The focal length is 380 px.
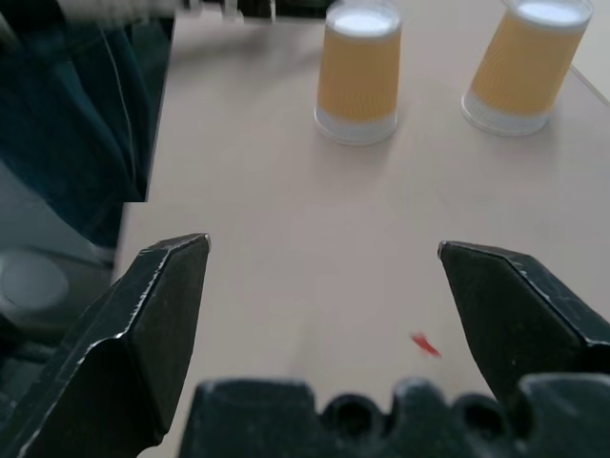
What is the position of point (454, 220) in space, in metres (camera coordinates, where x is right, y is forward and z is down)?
(0.108, 0.263, -0.006)

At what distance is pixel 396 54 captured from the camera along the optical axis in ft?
0.906

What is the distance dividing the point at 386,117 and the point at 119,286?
10.91 inches

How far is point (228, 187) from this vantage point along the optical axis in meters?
0.285

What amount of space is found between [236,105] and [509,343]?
12.64 inches

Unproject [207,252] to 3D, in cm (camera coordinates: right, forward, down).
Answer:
(-2.5, 10.3, 0.6)

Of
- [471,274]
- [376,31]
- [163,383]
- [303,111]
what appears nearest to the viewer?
[163,383]

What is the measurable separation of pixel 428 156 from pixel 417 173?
0.022 metres

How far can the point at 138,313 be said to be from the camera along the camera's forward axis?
2.38 inches

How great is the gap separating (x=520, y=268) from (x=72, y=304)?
1.346ft

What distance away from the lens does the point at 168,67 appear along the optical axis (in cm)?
38.4

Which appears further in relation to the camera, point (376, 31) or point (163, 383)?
point (376, 31)

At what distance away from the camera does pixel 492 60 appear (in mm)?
284

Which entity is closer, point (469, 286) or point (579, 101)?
point (469, 286)

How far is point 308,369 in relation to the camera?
8.07 inches

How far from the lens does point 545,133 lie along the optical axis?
0.321 metres

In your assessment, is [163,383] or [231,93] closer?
[163,383]

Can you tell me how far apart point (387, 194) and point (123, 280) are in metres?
0.235

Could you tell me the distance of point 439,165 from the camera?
0.298m

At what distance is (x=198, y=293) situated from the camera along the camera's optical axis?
0.092 m

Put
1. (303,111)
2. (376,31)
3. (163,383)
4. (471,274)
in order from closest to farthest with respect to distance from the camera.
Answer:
(163,383), (471,274), (376,31), (303,111)

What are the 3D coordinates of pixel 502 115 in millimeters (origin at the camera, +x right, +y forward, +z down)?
(166, 305, -92)

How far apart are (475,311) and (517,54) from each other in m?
0.261
